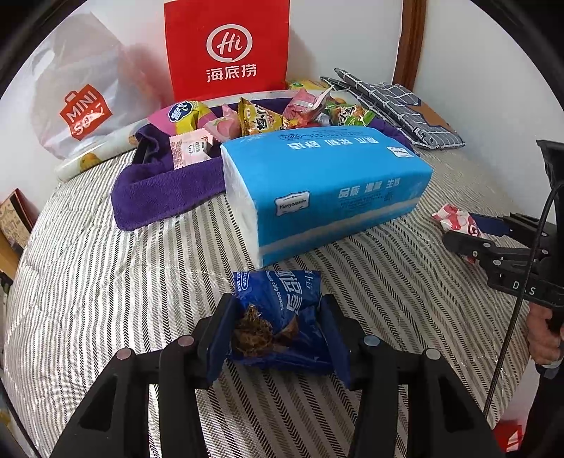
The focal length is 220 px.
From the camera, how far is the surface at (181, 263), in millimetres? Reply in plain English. From the lens, the surface at (181, 263) is about 144 mm away.
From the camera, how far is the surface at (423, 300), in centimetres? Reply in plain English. In this image, the depth of the surface at (423, 300) is roughly 12.4 cm.
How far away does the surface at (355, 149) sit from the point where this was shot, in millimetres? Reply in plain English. The camera sees the surface at (355, 149) at a depth of 134 mm.
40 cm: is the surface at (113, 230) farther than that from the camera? No.
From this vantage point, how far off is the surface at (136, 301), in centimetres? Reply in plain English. Looking through the camera, the surface at (136, 301) is about 12.4 cm away.
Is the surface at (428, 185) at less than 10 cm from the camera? No.
